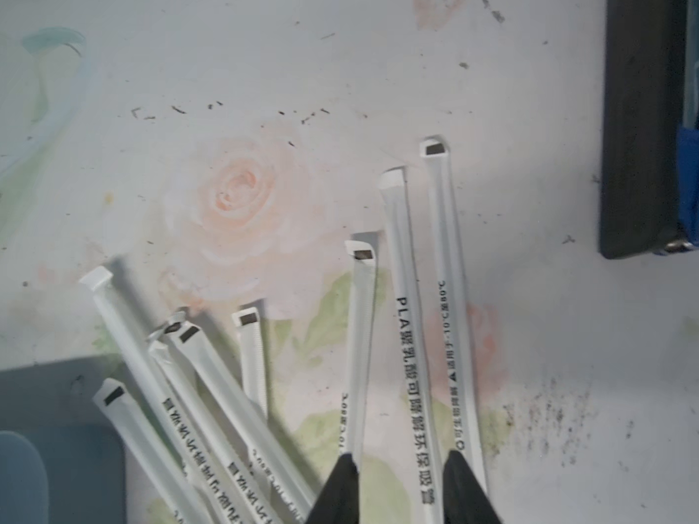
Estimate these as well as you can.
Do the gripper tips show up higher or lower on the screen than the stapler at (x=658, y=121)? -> lower
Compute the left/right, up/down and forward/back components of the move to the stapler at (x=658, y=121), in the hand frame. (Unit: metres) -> 0.115 m to the right; 0.079 m up; 0.096 m forward
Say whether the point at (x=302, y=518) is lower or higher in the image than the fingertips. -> lower
